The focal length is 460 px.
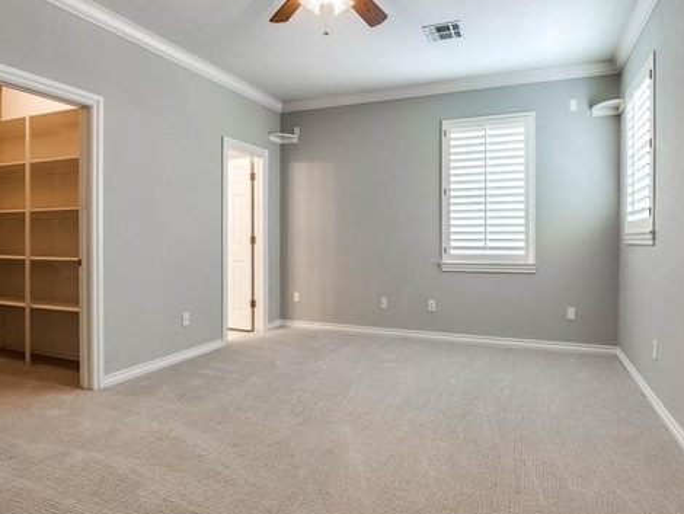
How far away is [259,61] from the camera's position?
14.3ft

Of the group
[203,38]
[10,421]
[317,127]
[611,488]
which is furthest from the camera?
[317,127]

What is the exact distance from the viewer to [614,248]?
4.38 m

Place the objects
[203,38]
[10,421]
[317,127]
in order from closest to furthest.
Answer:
[10,421] → [203,38] → [317,127]

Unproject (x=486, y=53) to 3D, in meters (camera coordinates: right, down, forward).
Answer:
(1.31, -1.84, 4.12)

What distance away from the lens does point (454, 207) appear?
4.94m

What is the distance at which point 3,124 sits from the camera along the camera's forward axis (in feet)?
14.4

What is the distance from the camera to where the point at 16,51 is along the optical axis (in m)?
2.88

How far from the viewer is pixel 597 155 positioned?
4400mm

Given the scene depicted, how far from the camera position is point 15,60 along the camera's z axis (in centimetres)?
287

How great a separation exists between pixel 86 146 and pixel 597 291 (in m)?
4.63

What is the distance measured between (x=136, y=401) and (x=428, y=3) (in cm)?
343

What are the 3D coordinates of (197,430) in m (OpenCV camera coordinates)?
(-0.84, 1.00, 2.68)

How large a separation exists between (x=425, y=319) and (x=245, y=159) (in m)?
2.83

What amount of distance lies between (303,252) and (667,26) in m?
4.08

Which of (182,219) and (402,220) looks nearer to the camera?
(182,219)

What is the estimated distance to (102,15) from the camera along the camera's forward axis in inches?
133

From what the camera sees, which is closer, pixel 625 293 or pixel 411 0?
pixel 411 0

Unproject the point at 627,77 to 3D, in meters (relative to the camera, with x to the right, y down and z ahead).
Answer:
(2.47, -1.55, 3.92)

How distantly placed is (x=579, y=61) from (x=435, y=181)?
5.73ft

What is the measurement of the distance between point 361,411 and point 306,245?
3013 mm

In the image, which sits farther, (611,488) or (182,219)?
(182,219)

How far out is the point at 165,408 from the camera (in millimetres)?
3031
